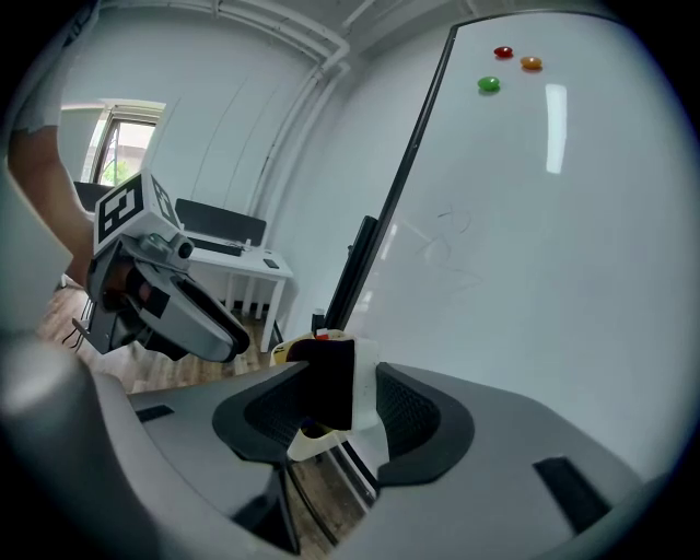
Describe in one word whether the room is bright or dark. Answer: Bright
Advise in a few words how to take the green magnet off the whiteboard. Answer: Grip its sides and pull away
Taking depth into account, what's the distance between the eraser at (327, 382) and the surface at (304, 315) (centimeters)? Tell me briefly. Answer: Straight-line distance, the eraser at (327, 382) to the surface at (304, 315): 108.3 centimeters.
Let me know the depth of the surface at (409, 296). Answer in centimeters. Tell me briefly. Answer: From the viewpoint of this photo, the surface at (409, 296) is 16.5 centimeters away.
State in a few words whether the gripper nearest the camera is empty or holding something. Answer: Holding something
